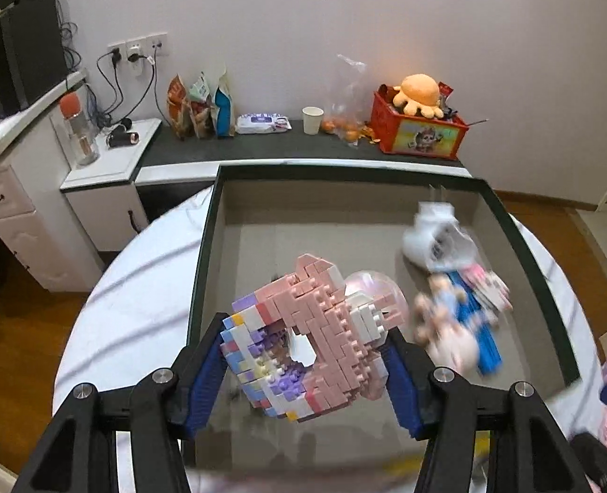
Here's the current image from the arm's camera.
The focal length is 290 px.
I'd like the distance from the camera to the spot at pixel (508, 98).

99.8 centimeters

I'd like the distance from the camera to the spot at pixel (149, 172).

81.3 centimeters

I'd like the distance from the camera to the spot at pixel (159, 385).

6.9 centimeters

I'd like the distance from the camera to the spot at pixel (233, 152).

89.5 centimeters

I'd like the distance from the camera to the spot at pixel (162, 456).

4.6 centimeters

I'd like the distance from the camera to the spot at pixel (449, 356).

15.9 centimeters

